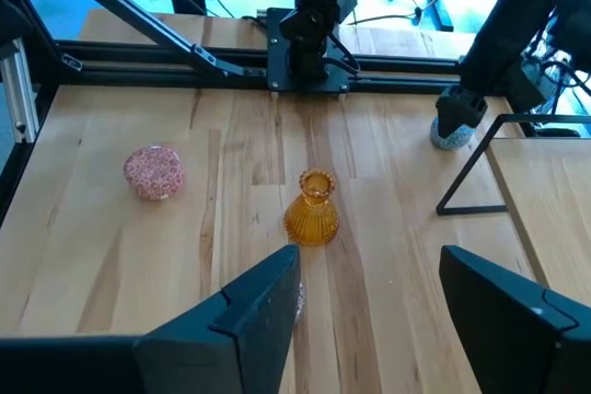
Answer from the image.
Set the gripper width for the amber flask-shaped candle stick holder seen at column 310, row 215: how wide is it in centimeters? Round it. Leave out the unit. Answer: 6
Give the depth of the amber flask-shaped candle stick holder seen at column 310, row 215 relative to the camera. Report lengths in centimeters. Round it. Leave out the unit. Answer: 41
